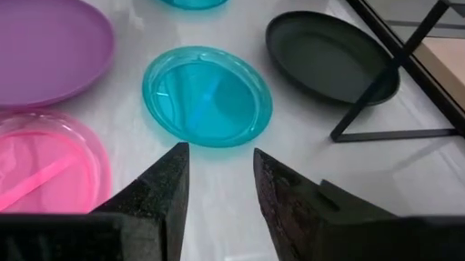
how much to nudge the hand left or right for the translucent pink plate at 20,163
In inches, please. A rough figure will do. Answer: Left by 6 in
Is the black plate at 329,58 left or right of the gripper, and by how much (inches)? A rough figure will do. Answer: Right by 8 in
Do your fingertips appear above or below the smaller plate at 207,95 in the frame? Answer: Below
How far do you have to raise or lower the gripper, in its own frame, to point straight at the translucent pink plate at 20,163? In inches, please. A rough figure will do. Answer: Down by 4 in
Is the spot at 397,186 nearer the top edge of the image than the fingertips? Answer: No
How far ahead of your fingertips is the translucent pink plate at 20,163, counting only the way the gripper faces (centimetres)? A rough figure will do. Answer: 13 cm
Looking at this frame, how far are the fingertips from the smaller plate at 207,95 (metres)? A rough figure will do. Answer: 0.25 m
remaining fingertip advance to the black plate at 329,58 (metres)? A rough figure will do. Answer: 0.34 m
